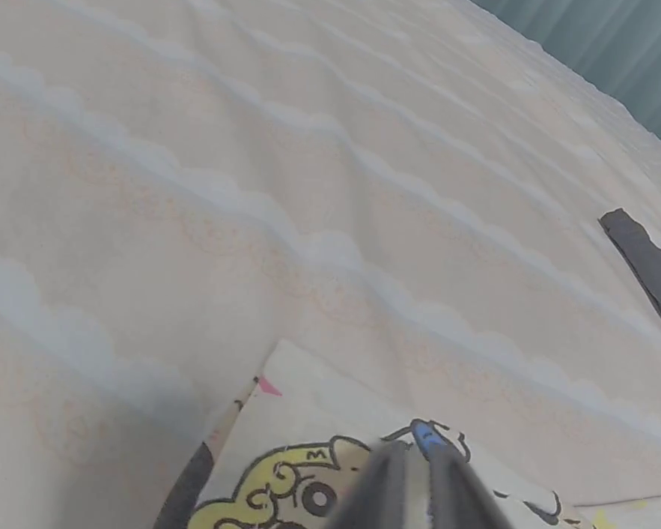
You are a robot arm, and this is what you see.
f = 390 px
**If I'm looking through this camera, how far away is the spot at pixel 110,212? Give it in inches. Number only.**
5.2

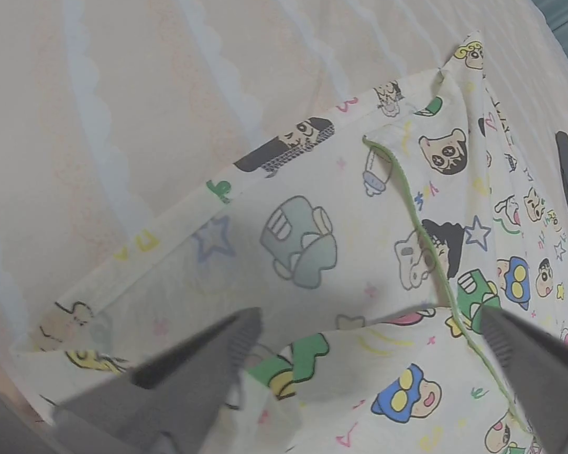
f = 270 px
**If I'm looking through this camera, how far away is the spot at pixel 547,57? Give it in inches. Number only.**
15.0

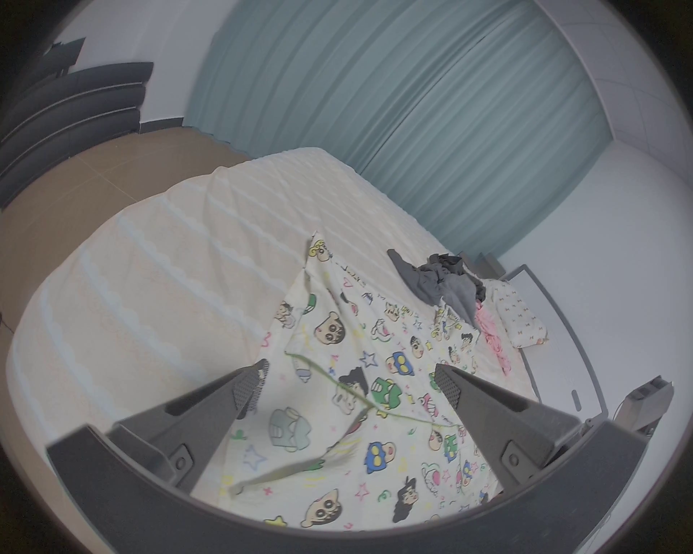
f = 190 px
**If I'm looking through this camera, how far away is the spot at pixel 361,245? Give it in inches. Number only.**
19.4

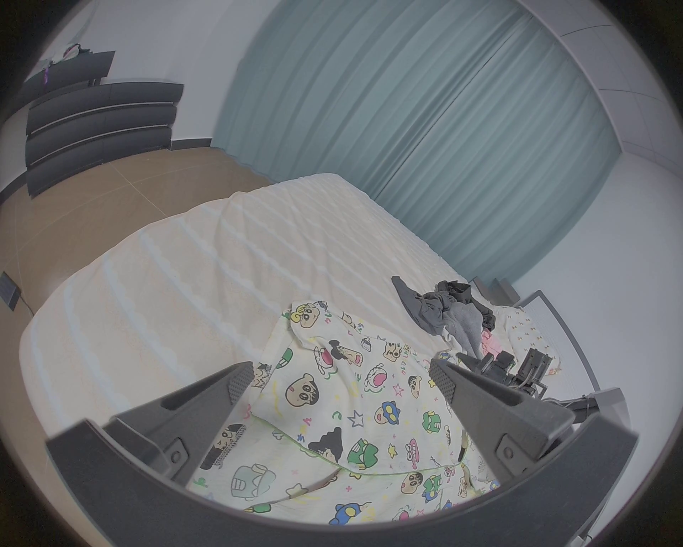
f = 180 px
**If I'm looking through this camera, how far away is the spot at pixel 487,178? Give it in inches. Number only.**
43.4

